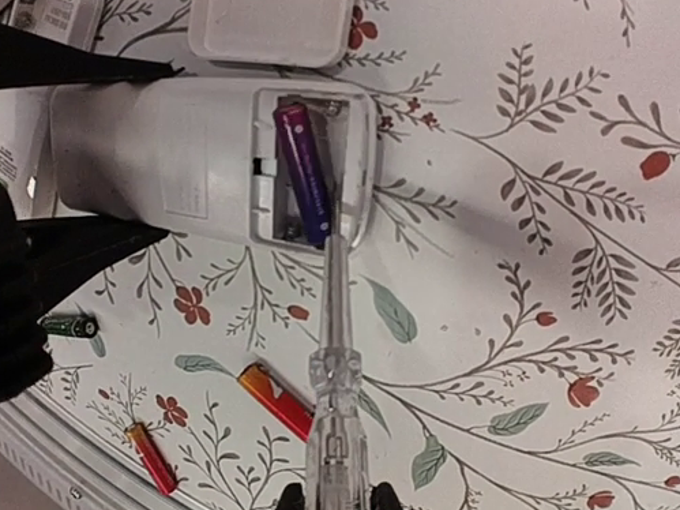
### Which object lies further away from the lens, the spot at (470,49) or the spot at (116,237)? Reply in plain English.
It's the spot at (116,237).

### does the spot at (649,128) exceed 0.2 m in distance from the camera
No.

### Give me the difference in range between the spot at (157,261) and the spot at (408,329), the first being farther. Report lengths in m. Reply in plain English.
Roughly 0.027 m.

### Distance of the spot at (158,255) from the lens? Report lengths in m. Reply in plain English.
0.182 m, roughly.

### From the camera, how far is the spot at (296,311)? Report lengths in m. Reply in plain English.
Depth: 0.168 m.

